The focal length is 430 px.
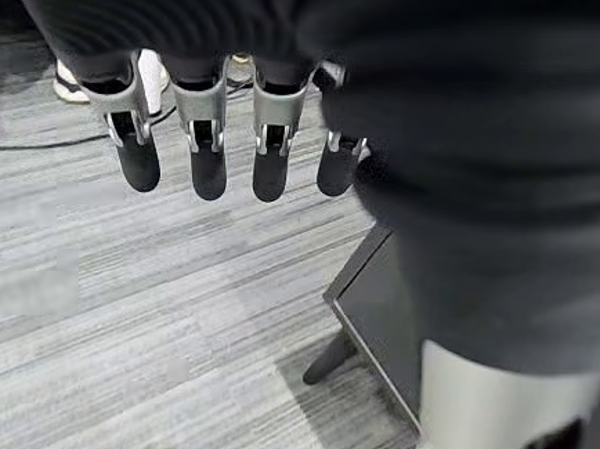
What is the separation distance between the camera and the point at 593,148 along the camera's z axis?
54 mm

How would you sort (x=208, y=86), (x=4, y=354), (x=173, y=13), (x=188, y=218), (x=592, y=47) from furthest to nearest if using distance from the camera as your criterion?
1. (x=188, y=218)
2. (x=4, y=354)
3. (x=208, y=86)
4. (x=173, y=13)
5. (x=592, y=47)

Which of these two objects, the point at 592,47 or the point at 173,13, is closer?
the point at 592,47

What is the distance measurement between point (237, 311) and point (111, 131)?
1.886 feet

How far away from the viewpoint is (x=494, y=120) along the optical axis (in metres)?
0.055

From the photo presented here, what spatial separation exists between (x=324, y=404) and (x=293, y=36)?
634 millimetres

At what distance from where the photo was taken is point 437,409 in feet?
0.316

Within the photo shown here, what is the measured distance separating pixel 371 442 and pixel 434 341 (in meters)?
0.610

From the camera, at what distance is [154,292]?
667 mm

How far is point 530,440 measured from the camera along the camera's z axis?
0.089 meters

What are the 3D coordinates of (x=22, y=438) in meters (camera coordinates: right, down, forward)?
(-0.353, 0.272, 0.499)

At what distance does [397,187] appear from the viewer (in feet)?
0.229

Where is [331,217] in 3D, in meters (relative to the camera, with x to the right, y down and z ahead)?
(0.059, -0.013, 0.866)

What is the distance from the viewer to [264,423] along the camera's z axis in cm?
58.7

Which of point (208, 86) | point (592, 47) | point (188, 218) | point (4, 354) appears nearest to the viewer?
point (592, 47)

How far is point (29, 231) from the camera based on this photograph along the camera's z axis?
2.227 feet

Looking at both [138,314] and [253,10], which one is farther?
[138,314]

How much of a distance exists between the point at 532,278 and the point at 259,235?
73.4 cm

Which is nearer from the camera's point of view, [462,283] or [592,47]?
[592,47]

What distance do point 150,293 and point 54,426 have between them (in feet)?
0.745

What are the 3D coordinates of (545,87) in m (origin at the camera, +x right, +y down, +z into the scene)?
(0.026, -0.015, 0.051)

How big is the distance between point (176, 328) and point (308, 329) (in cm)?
21.5

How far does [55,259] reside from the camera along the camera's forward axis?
66.0 centimetres
